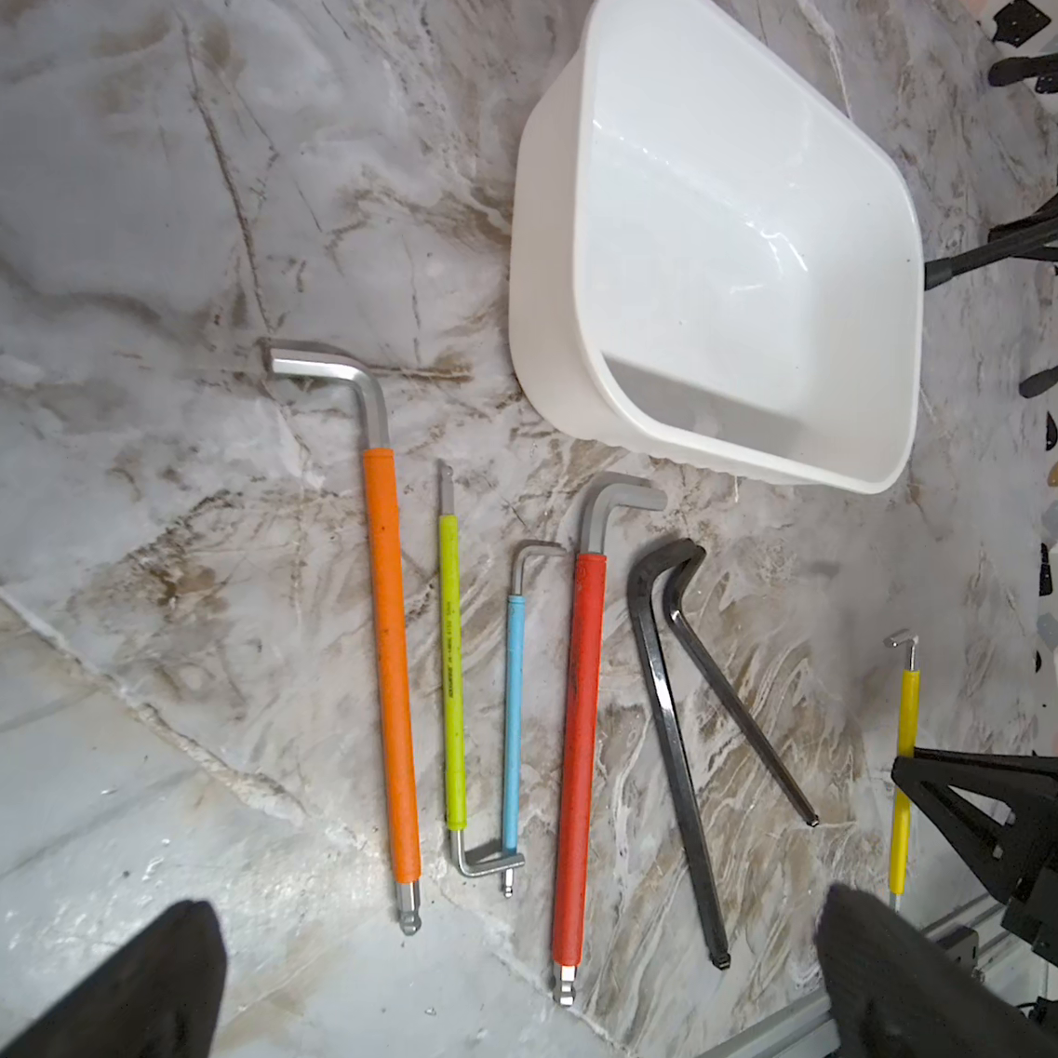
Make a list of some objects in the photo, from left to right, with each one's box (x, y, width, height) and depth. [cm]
orange hex key: [265, 344, 156, 591], 23.1 cm
lime green hex key: [438, 462, 87, 416], 27.1 cm

